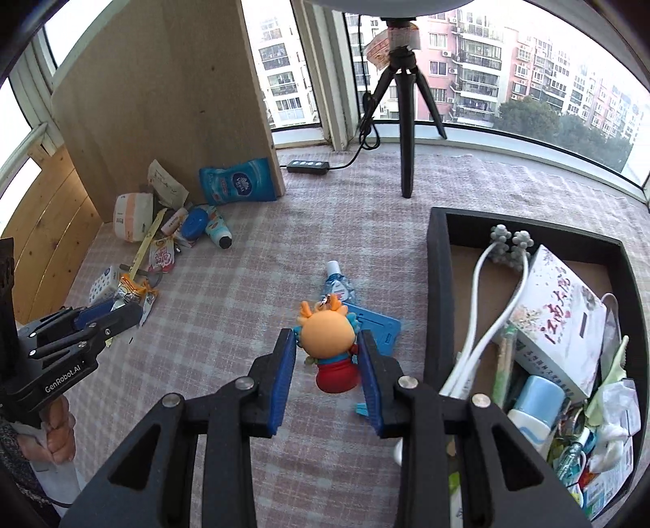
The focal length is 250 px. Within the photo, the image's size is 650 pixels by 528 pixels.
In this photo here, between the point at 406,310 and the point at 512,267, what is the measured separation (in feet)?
0.45

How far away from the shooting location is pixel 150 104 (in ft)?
0.79

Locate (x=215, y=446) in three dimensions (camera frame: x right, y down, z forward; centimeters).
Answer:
(-2.8, 4.5, 4.8)

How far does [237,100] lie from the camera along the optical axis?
0.791ft

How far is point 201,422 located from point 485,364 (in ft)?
0.73

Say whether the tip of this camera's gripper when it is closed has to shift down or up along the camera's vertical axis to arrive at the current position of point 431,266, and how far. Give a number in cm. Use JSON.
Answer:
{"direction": "up", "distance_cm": 4.0}

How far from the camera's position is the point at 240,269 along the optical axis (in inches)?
11.39

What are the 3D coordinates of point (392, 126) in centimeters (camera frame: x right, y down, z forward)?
(11.4, -24.7, 36.9)

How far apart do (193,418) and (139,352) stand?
0.946 ft

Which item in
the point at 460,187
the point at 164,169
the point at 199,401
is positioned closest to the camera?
the point at 199,401

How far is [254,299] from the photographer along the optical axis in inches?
10.44

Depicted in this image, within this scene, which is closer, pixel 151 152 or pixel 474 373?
pixel 474 373

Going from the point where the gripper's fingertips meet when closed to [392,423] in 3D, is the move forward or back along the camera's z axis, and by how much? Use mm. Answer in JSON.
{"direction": "back", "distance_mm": 67}

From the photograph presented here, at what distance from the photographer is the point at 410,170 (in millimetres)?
282

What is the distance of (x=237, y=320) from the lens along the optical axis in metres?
0.26

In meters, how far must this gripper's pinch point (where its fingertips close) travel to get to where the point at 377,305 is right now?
0.12

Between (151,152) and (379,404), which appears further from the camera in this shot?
(151,152)

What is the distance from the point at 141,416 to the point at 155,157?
38.8 centimetres

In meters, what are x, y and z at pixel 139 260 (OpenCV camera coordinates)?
(-0.302, -0.017, 0.324)

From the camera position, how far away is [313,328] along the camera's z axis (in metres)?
0.11

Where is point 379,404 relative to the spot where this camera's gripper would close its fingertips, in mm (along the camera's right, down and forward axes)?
(16, 6, -59)

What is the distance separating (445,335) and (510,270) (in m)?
0.14

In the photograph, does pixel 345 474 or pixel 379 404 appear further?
pixel 345 474

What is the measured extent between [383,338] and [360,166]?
0.850 feet

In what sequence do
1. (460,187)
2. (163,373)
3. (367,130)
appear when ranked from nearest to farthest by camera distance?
(163,373), (367,130), (460,187)

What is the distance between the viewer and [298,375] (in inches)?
8.51

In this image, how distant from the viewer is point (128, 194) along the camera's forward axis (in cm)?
32.4
